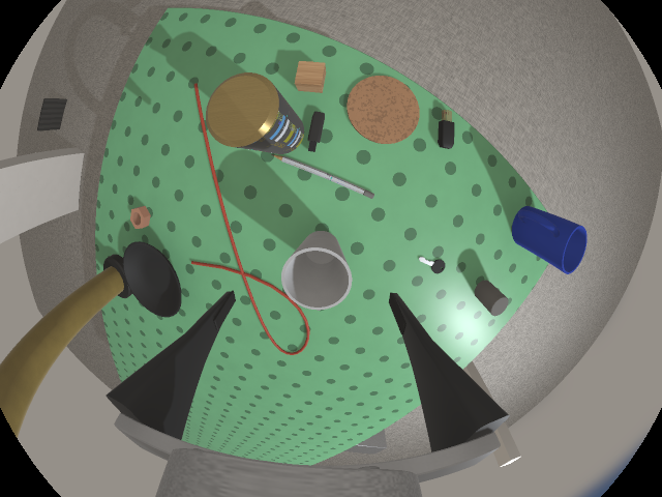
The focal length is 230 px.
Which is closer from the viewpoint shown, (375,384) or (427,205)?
(427,205)

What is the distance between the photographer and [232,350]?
1.203ft

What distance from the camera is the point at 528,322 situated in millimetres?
1289

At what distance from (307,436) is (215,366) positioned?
35.7cm

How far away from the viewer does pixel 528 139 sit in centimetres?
83.9

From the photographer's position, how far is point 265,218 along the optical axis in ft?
0.92

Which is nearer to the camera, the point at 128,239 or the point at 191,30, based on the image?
the point at 191,30

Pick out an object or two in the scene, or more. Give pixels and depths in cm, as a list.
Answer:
- pencil (326,175): 25.4 cm
- can (252,116): 11.9 cm
- key (434,264): 29.6 cm
- cup (317,272): 27.7 cm
- coaster (383,110): 22.7 cm
- cube (310,77): 19.4 cm

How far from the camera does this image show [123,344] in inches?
15.75

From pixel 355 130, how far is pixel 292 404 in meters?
0.53

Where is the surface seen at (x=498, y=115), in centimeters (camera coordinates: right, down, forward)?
(86.4, -68.7, 81.5)

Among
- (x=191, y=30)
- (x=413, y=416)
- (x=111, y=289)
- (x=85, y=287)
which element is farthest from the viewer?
(x=413, y=416)

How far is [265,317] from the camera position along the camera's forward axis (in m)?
0.34

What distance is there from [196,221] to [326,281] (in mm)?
201

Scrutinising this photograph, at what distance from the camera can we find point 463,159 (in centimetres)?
24.7

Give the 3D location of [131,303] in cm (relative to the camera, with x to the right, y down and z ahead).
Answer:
(-42.1, 11.7, 34.4)

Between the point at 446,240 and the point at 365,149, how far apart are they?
0.532ft

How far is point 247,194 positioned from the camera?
26.9 cm
